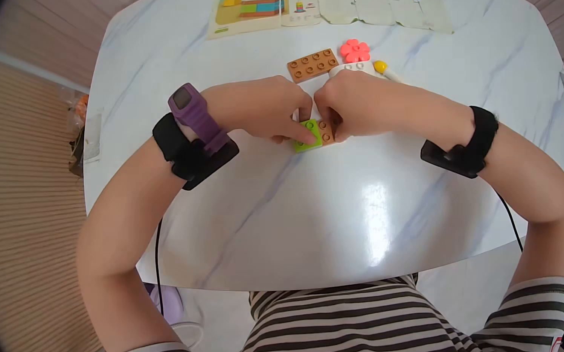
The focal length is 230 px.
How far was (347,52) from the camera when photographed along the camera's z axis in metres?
0.268

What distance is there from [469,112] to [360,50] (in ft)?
0.586

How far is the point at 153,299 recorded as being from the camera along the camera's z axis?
2.994 ft

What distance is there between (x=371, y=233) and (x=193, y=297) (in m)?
1.180

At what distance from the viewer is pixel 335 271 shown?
27.8 cm

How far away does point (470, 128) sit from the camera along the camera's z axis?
0.444 feet

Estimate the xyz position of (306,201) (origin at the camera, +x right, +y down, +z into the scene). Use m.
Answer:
(0.030, 0.032, 0.286)

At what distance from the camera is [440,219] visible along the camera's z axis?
26.0 cm

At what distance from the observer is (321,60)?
27.6 cm

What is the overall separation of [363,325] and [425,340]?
0.232 feet

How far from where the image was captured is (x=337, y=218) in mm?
280

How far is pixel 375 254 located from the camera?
0.271 metres

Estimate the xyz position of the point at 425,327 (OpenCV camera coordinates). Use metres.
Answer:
(0.143, 0.160, 0.168)

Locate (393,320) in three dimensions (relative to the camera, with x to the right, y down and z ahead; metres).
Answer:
(0.113, 0.156, 0.191)

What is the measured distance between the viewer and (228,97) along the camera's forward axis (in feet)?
0.594
